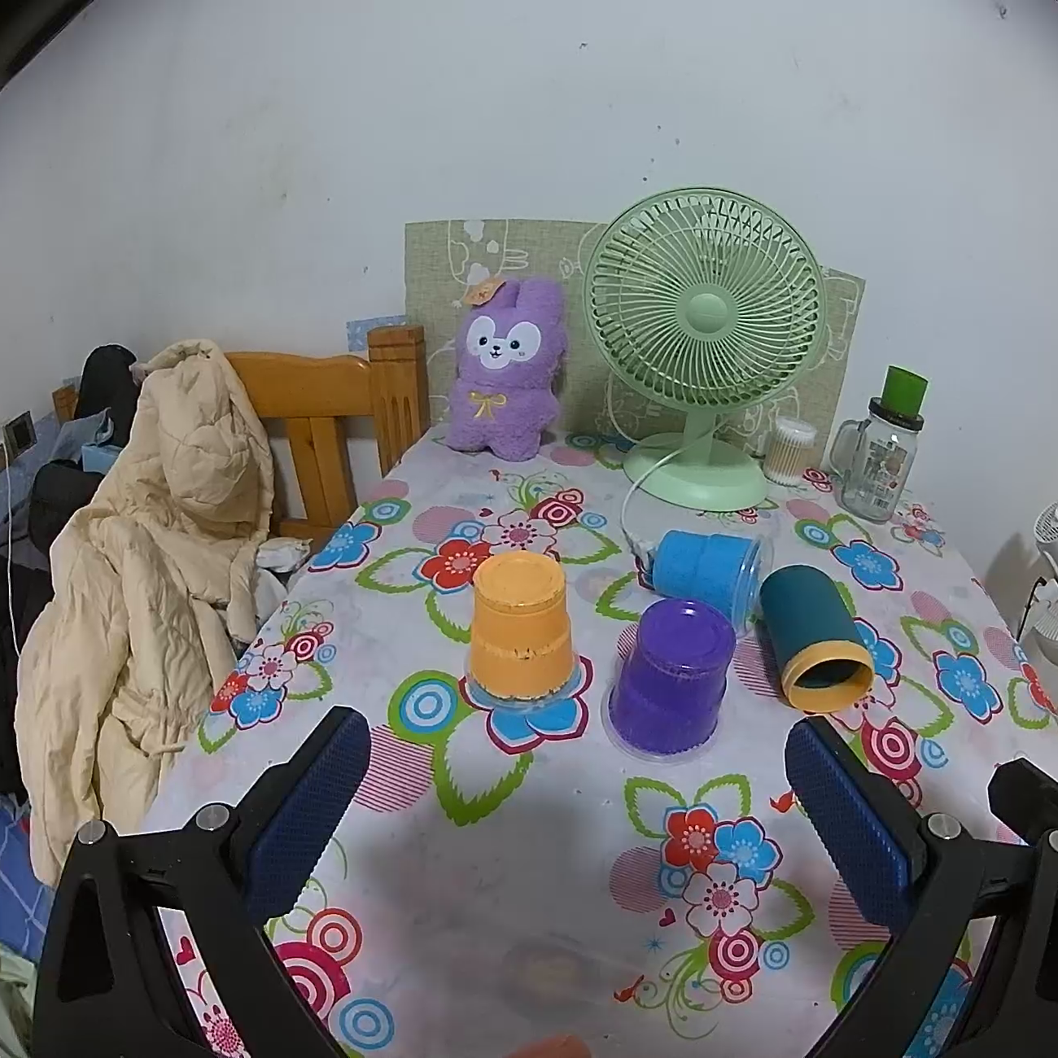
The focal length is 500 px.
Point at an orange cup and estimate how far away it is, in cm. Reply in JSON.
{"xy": [521, 644], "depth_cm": 28.1}
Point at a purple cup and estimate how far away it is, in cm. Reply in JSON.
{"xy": [666, 699], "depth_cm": 25.4}
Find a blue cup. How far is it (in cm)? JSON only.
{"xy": [711, 567], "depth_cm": 35.0}
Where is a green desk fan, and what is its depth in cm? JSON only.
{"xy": [701, 291], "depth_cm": 35.7}
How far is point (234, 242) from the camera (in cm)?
49.9
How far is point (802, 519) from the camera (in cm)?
52.5
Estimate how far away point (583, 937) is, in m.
0.194
